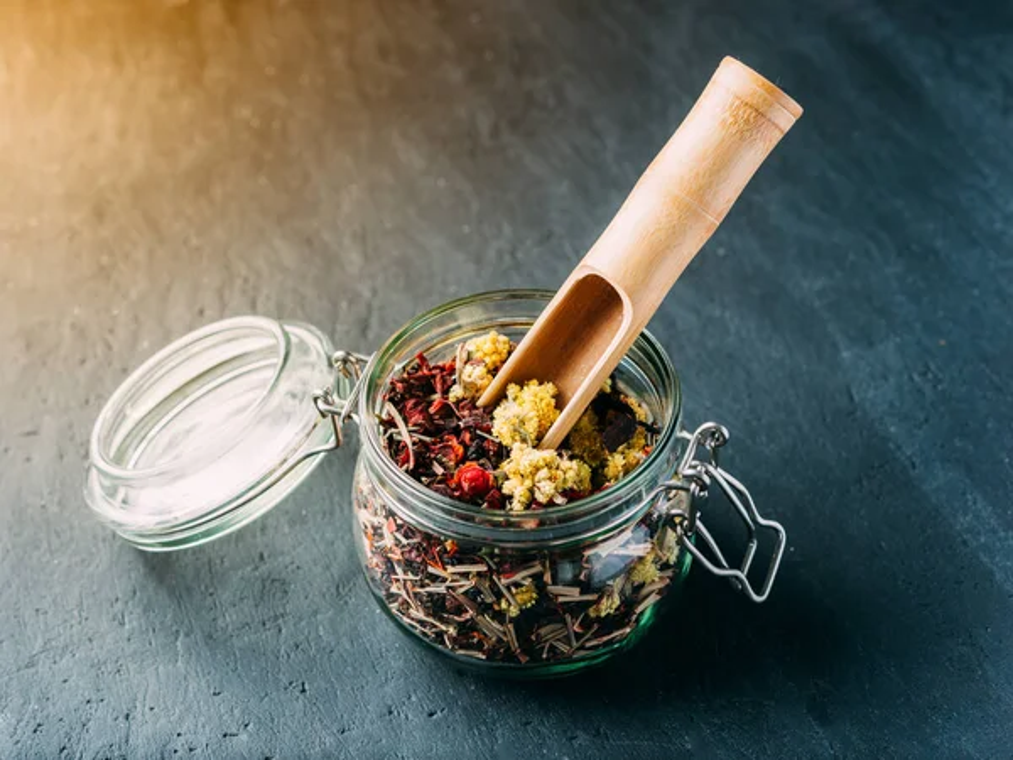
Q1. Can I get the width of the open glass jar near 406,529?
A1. 3.7 inches

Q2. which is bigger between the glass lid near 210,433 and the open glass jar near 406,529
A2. the open glass jar

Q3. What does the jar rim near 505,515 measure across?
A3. 3.3 inches

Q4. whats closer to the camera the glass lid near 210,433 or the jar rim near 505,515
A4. the jar rim

